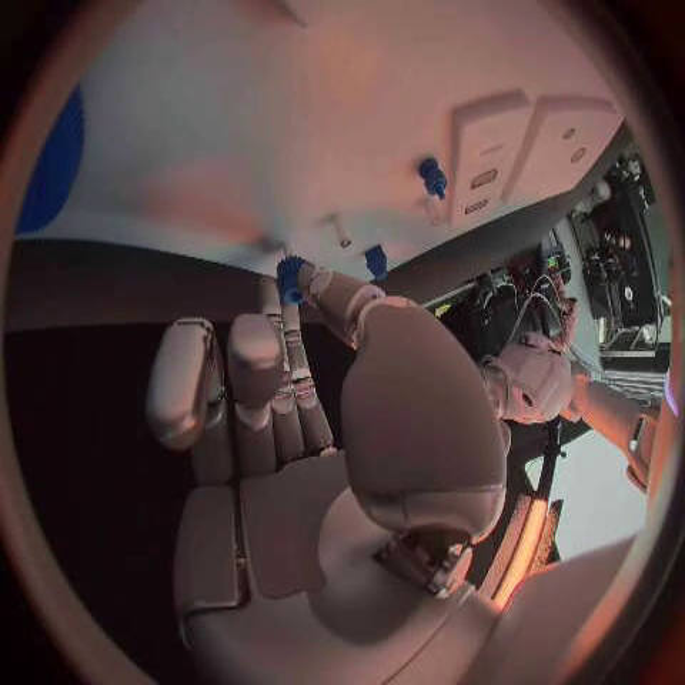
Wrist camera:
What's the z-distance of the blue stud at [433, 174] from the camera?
0.09 m
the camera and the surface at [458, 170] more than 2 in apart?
yes
